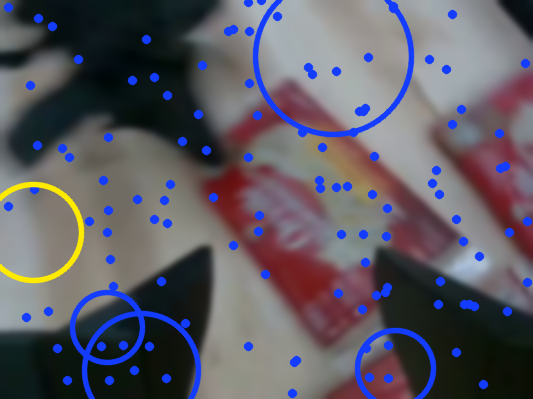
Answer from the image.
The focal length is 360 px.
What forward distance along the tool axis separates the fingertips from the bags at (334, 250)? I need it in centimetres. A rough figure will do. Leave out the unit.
9
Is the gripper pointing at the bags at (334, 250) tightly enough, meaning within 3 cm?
no
